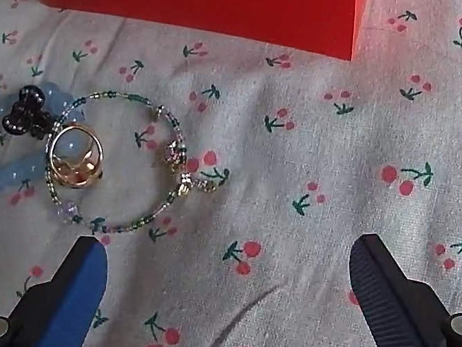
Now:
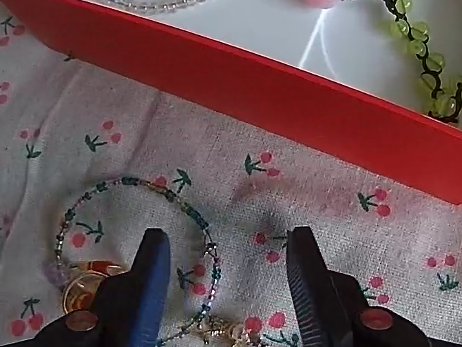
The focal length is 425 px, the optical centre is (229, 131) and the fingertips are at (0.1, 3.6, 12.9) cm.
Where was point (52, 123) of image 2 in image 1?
[50, 50]
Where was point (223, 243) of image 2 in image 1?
[167, 105]
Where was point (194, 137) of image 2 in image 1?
[147, 40]
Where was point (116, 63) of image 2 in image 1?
[94, 0]
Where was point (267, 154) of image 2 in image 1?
[199, 43]
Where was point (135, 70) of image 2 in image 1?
[108, 3]
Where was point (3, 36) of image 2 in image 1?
[14, 2]
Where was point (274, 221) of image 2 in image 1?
[201, 81]
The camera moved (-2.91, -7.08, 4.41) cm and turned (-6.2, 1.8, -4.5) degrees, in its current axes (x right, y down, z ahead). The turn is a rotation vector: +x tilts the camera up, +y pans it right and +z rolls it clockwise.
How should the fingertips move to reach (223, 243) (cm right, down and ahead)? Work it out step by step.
In image 1: (167, 105)
Lens distortion: small
Corrected for the turn = (167, 105) rotated by (6.2, -1.8, 4.5) degrees = (156, 53)
Shift in y = 53 - 243 = -190 px
Pixels from centre = 53 - 131 = -78 px
Depth = (focal length × move down - pixels from centre × move ahead) / shift = (425 × (-7.08) - (-78) × 4.41) / (-190) = (-3009 - (-343.98)) / (-190) = -2665.02 / (-190) = 14.0 cm
Right of the camera = (x - centre x) × depth / focal length = (223 - 229) × 14.0 / 425 = -0.2 cm
Down from the camera = (y - centre y) × depth / focal length = (243 - 131) × 14.0 / 425 = 3.7 cm
Offset = (right, down, depth) - fingertips = (-0.2, 3.7, 14.0) - (0.1, 3.6, 12.9) = (-0.3, 0.1, 1.1) cm
Between the fingers? maybe
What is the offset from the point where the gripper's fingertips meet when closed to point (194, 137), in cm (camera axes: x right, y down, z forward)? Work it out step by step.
In image 1: (147, 40)
Lens distortion: small
Corrected for the turn = (147, 40) rotated by (6.2, -1.8, 4.5) degrees = (140, -17)
Shift in y = -17 - 137 = -154 px
Pixels from centre = -17 - 131 = -148 px
Depth = (focal length × move down - pixels from centre × move ahead) / shift = (425 × (-7.08) - (-148) × 4.41) / (-154) = (-3009 - (-652.68)) / (-154) = -2356.32 / (-154) = 15.3 cm
Right of the camera = (x - centre x) × depth / focal length = (194 - 229) × 15.3 / 425 = -1.3 cm
Down from the camera = (y - centre y) × depth / focal length = (137 - 131) × 15.3 / 425 = 0.2 cm
Offset = (right, down, depth) - fingertips = (-1.3, 0.2, 15.3) - (0.1, 3.6, 12.9) = (-1.4, -3.4, 2.4) cm
Between the fingers? no
